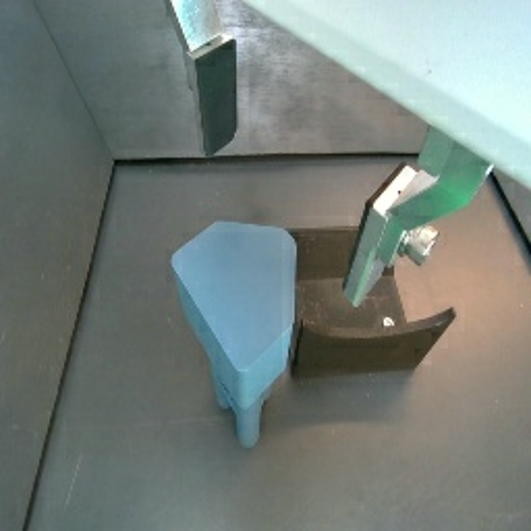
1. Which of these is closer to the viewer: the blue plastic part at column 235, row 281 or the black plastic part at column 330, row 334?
the blue plastic part
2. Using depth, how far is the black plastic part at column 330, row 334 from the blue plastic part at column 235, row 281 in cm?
11.5 centimeters
